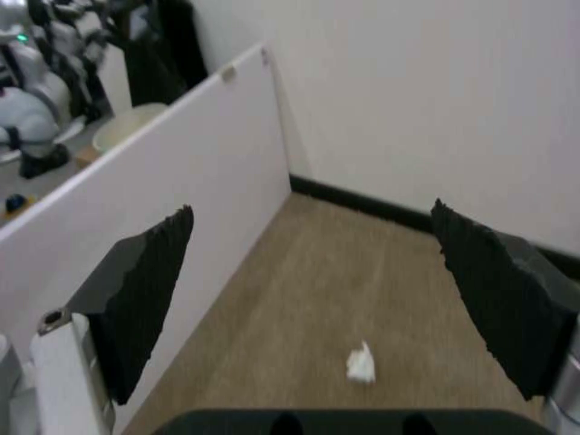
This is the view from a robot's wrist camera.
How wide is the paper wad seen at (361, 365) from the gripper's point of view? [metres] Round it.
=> Around 0.06 m across.
